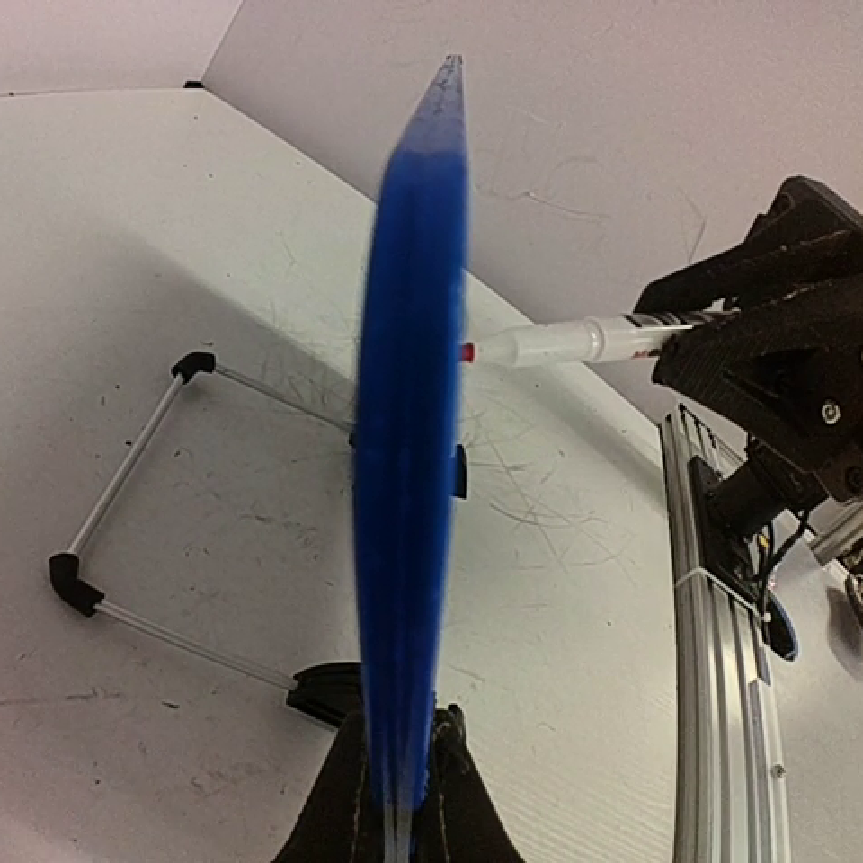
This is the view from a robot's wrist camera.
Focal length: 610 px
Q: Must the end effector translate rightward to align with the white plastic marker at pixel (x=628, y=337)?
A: Yep
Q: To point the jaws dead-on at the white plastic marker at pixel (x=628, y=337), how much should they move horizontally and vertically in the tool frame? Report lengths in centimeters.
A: Right: 4.9 cm; up: 4.9 cm
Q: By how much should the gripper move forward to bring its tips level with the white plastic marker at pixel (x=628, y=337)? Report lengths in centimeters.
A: 6.1 cm
